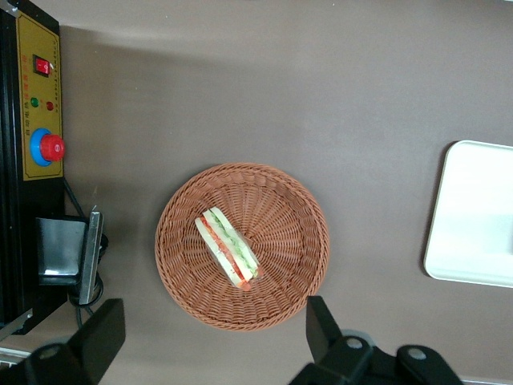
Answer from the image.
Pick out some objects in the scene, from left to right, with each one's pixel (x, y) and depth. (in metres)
1. sandwich: [227, 246], 0.486 m
2. brown wicker basket: [281, 221], 0.561 m
3. white tray: [470, 239], 0.592 m

